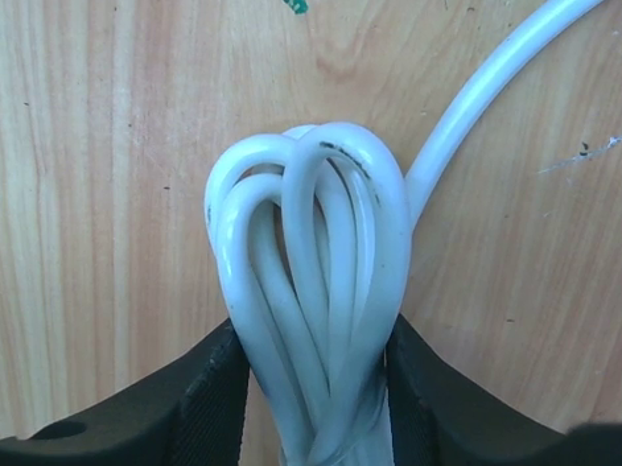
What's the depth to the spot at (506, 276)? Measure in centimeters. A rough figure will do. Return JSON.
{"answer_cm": 14}
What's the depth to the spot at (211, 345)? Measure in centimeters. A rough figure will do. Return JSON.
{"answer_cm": 12}
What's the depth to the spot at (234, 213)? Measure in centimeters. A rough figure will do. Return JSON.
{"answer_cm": 13}
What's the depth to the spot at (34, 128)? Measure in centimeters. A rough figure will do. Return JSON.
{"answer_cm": 14}
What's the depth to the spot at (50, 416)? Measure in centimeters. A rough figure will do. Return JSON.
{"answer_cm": 17}
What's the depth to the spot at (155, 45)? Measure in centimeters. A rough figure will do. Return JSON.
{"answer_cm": 13}
